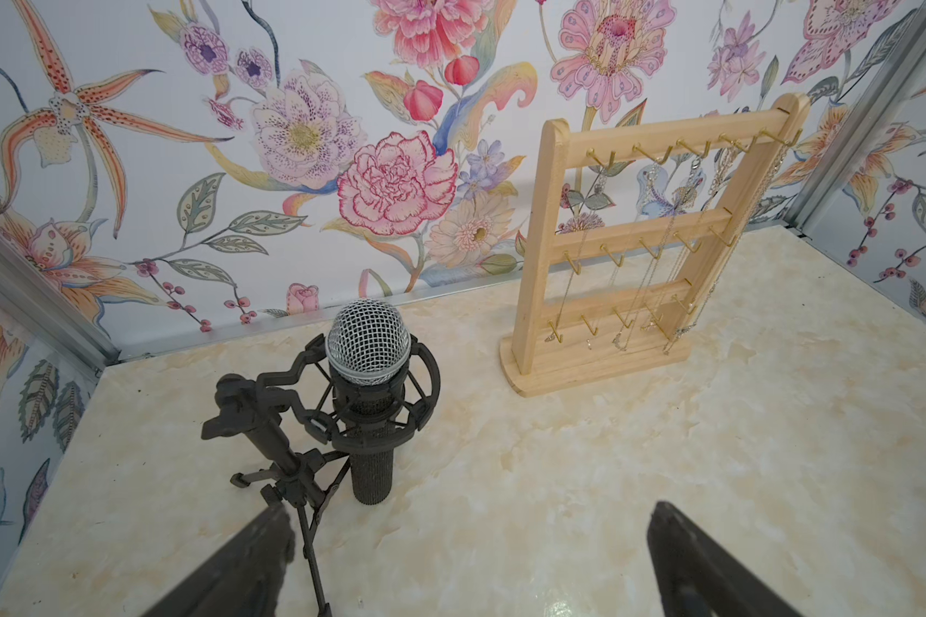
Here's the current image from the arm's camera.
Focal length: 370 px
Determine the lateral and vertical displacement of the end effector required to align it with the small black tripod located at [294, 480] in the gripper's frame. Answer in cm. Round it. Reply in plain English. The sideways and vertical offset from the gripper's axis to the small black tripod located at [294, 480] is 14 cm left and 15 cm down.
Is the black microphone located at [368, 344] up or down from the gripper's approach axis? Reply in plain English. In the gripper's frame, pointing straight at the black microphone located at [368, 344] requires the gripper to move down.
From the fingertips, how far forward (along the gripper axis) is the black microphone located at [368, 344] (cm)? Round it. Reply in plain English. Counting only the direction the gripper points, the black microphone located at [368, 344] is ahead of the jaw tips by 12 cm.
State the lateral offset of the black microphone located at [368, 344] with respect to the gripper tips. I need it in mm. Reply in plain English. Relative to the jaws, the side-to-side position of the black microphone located at [368, 344] is 60 mm left.
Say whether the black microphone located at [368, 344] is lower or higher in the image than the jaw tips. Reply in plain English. In the image, the black microphone located at [368, 344] appears higher than the jaw tips.
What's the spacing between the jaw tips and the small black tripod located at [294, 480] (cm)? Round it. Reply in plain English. The small black tripod located at [294, 480] sits 25 cm from the gripper's fingertips.
